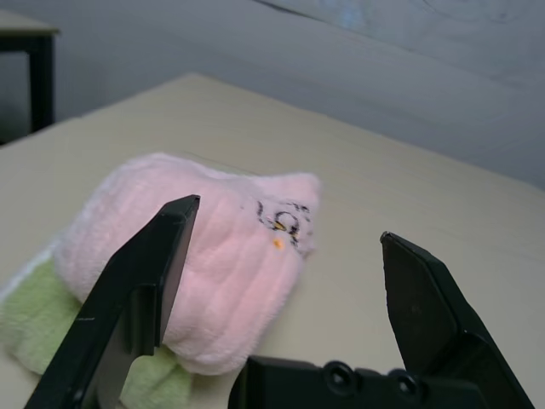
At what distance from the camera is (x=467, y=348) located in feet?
0.262

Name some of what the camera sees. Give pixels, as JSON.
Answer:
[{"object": "pink towel", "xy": [213, 255]}, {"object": "small dark printed logo", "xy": [286, 218]}]
